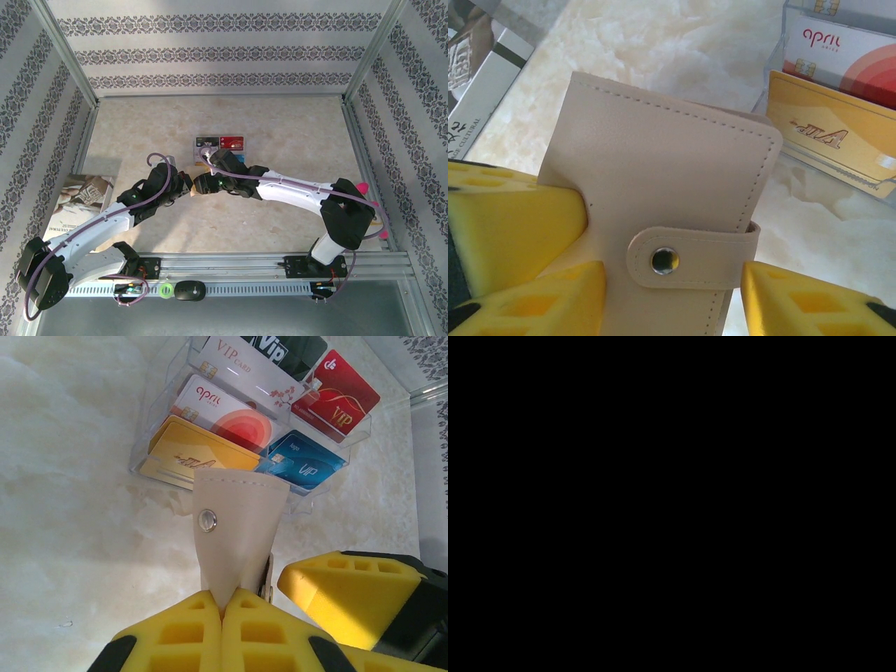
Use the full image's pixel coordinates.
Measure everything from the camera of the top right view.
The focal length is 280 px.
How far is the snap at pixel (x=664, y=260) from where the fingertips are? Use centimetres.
0.7 centimetres.

